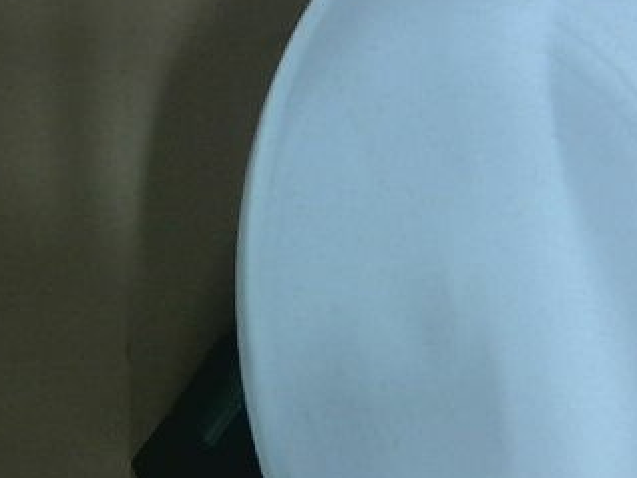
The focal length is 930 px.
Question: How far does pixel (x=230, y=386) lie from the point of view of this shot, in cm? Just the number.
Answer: 22.1

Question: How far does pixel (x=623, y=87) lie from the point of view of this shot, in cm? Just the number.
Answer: 25.1

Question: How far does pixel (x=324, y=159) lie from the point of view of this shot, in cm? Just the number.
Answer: 21.8

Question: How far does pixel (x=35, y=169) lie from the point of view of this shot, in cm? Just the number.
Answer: 21.8

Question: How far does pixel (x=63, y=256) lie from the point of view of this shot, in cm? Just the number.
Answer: 22.2

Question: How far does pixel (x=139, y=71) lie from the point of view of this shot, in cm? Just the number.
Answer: 22.4

